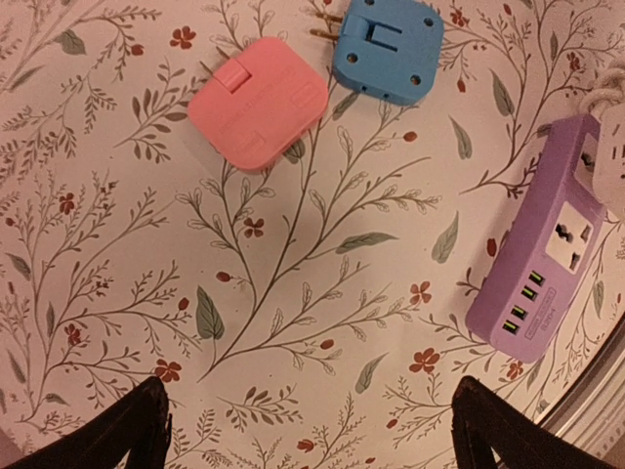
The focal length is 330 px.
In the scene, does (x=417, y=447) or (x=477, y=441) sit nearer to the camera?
(x=477, y=441)

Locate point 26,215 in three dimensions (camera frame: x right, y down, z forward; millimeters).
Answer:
(-199, -10, 176)

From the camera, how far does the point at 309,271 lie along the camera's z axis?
184mm

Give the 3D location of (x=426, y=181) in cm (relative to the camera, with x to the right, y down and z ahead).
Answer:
(6.6, -2.7, 18.1)

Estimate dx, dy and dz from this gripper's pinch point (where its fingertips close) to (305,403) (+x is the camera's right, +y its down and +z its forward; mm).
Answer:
(-3, 57, 98)

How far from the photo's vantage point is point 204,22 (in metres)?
0.169

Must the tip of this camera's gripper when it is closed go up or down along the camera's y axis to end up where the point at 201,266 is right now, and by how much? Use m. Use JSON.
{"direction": "up", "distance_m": 0.032}

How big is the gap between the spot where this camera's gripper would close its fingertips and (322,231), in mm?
104

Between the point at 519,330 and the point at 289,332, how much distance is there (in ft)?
0.440

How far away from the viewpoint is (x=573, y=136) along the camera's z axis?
0.151 metres

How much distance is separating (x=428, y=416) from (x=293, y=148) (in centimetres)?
19.6

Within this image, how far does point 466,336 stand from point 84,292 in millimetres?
249

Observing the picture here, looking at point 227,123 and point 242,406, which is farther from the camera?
point 242,406

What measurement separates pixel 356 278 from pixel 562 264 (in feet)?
0.410

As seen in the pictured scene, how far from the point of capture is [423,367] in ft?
0.627

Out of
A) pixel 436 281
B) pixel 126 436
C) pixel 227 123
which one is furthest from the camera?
pixel 436 281

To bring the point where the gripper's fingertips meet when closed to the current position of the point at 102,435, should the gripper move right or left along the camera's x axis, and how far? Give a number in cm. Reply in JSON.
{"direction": "left", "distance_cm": 4.9}

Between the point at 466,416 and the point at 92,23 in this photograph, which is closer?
the point at 466,416

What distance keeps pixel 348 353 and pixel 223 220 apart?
4.18 inches

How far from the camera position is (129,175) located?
176 millimetres

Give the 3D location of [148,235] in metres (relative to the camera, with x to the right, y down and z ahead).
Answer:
(-0.094, 0.004, 0.180)

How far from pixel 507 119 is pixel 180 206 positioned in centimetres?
20.7

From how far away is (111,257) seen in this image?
0.592 feet

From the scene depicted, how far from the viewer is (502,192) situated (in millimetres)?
183

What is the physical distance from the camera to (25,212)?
0.577ft

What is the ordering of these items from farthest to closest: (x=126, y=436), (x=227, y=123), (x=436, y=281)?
(x=436, y=281), (x=227, y=123), (x=126, y=436)

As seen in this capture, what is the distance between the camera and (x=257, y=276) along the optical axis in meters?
0.183
